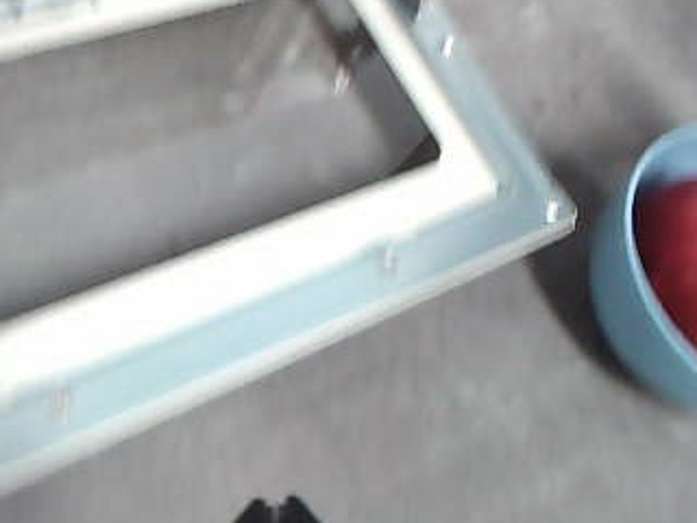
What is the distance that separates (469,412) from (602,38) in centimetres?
22.3

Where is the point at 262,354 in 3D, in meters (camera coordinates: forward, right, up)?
(0.308, -0.027, -0.029)

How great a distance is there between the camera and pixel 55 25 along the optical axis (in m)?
0.33

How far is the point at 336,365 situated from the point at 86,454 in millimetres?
99

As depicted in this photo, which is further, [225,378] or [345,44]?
[345,44]

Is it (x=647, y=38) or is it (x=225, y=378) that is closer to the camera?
(x=225, y=378)

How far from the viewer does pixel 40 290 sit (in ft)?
1.08

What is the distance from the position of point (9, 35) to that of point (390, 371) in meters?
0.18

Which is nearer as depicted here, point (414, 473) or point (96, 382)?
point (96, 382)

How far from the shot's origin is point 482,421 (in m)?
0.38

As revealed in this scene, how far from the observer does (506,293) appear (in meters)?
0.41

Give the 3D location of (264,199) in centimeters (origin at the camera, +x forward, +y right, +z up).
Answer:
(38.4, -3.3, 2.4)

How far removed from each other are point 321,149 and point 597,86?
0.519 ft

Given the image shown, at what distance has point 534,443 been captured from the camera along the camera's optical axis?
0.39m

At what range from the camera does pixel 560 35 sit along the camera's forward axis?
49.3 cm

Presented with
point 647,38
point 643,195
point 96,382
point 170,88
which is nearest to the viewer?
point 96,382

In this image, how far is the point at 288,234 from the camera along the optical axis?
33.2cm

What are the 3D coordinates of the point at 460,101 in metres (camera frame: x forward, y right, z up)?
(0.393, 0.044, 0.063)

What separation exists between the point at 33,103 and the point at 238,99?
0.270 ft

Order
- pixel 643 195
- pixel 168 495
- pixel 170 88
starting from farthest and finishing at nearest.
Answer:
pixel 643 195
pixel 170 88
pixel 168 495

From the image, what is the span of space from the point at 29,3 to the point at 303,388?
0.538ft

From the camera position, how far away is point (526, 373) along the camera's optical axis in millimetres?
400

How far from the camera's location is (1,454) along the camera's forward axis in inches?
10.31
